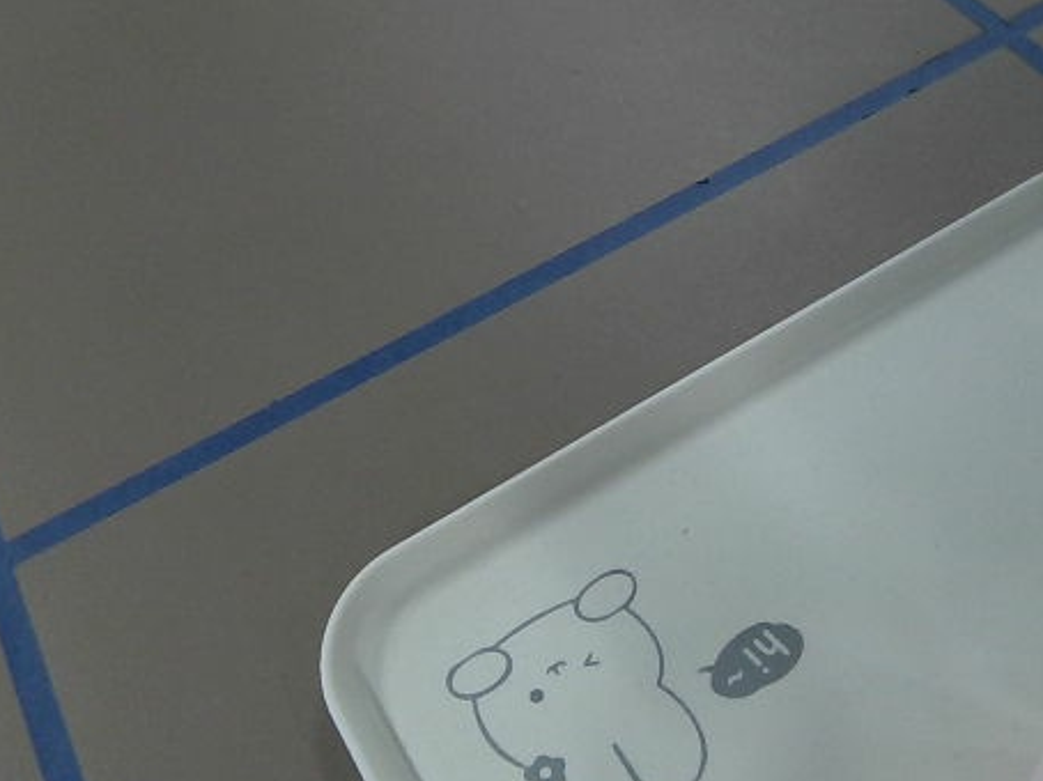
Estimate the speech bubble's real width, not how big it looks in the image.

1.6 cm

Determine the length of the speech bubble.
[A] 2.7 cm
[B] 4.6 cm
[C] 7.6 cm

A

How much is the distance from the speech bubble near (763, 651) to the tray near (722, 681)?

1.4 cm

